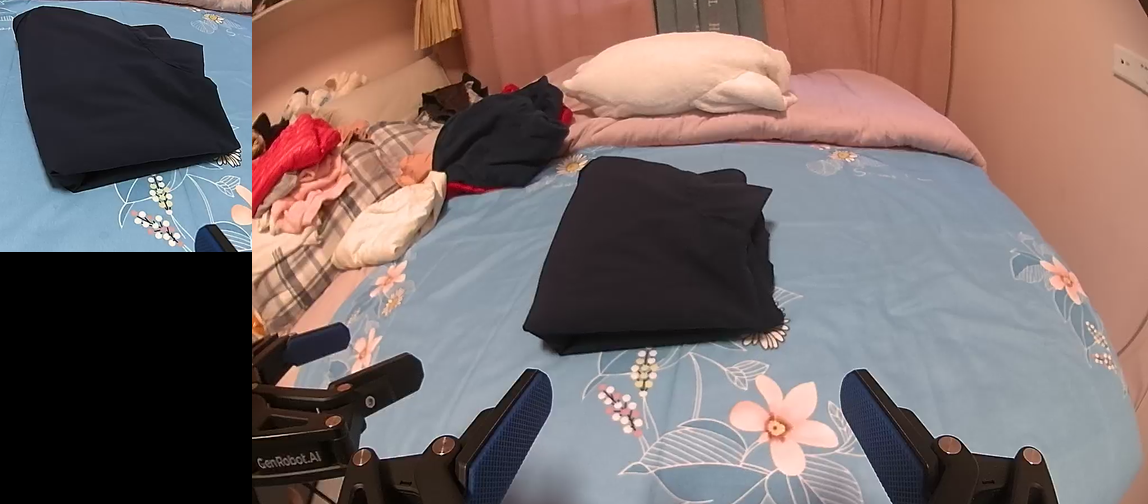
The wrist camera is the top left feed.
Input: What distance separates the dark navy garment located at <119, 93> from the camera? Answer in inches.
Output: 13.9 inches
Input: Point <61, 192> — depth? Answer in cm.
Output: 30.1 centimetres
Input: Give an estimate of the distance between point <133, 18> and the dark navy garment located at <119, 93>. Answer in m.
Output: 0.345 metres
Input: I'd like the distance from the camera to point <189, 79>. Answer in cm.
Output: 38.1 centimetres
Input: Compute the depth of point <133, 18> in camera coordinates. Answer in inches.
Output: 24.8 inches
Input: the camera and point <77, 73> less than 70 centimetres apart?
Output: yes
